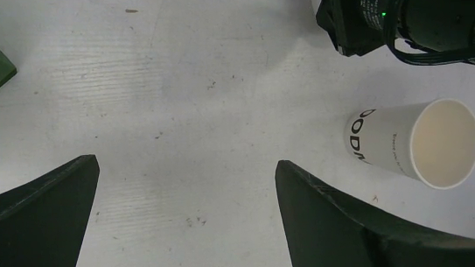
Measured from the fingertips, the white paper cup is 32.2 cm away.
